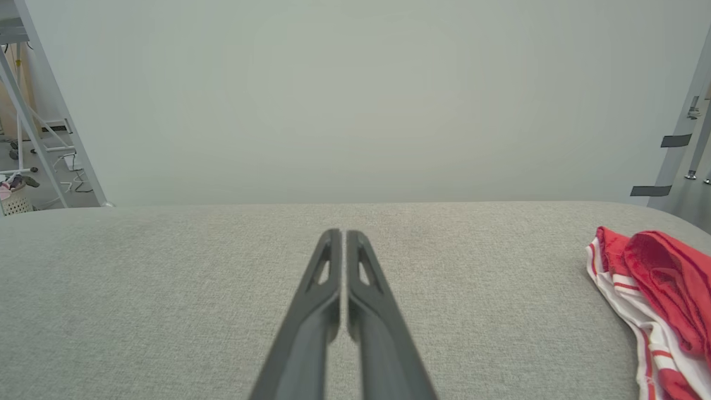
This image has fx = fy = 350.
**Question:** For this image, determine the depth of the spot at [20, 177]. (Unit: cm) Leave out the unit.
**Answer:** 134.2

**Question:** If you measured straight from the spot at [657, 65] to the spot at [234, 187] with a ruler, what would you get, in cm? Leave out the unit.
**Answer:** 79.5

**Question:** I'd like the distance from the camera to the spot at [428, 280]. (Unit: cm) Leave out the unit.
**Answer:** 32.5

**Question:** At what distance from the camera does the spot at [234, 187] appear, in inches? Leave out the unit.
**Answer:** 30.1

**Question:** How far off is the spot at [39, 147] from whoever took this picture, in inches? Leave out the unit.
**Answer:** 50.3

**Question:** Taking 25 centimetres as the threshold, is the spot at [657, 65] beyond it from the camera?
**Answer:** Yes

